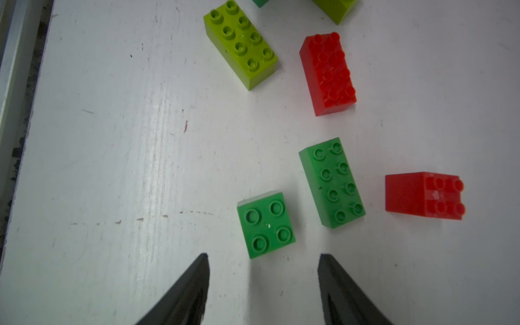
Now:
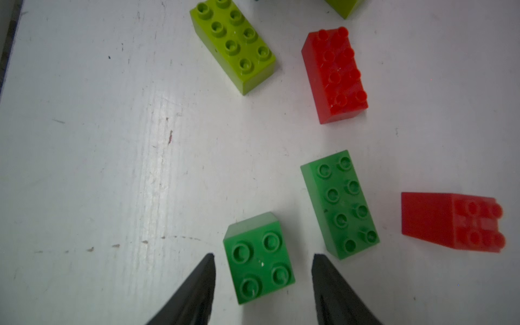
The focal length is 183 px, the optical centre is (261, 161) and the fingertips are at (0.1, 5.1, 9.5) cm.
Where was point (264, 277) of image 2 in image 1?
[270, 236]
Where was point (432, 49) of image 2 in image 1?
[413, 51]
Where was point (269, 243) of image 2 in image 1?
[275, 209]
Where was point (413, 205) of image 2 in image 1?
[394, 185]
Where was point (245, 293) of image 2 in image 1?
[255, 248]
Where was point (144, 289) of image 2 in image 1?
[165, 256]
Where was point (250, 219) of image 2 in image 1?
[256, 196]
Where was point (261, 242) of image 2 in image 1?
[268, 208]
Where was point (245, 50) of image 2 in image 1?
[252, 51]
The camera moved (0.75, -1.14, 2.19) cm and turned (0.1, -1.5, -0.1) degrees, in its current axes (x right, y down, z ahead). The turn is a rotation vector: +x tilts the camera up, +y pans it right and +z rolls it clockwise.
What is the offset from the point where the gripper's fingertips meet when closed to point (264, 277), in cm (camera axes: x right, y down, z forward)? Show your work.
Match in image 1: (270, 236)
Lens distortion: small
Without the rotation = (270, 236) rotated by (-0.1, 1.5, 0.1) degrees = (275, 237)
Parallax in y = 237 - 277 = -40 px
Pixels from centre = 237 - 161 = 76 px
Depth = (focal length * move down - pixels from centre * move ahead) / parallax = (183 * (-1.14) - 76 * 2.19) / (-40) = (-208.62 - 166.44) / (-40) = -375.06 / (-40) = 9.4 cm
Right of the camera: about 0.1 cm
Down from the camera: about 5.6 cm
From the fingertips = (right, down, depth) - fingertips = (0.1, 5.6, 9.4) - (0.1, 5.1, 9.5) = (0.0, 0.5, -0.1) cm
Between the fingers? yes
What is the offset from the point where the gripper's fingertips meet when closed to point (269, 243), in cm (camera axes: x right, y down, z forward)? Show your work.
Match in image 1: (275, 209)
Lens distortion: small
Without the rotation = (275, 209) rotated by (-0.1, 1.5, 0.1) degrees = (280, 209)
Parallax in y = 209 - 243 = -34 px
Pixels from centre = 209 - 161 = 48 px
Depth = (focal length * move down - pixels from centre * move ahead) / parallax = (183 * (-1.14) - 48 * 2.19) / (-34) = (-208.62 - 105.12) / (-34) = -313.74 / (-34) = 9.2 cm
Right of the camera: about 0.4 cm
Down from the camera: about 3.9 cm
From the fingertips = (right, down, depth) - fingertips = (0.4, 3.9, 9.2) - (0.1, 5.1, 9.5) = (0.3, -1.2, -0.3) cm
Between the fingers? maybe
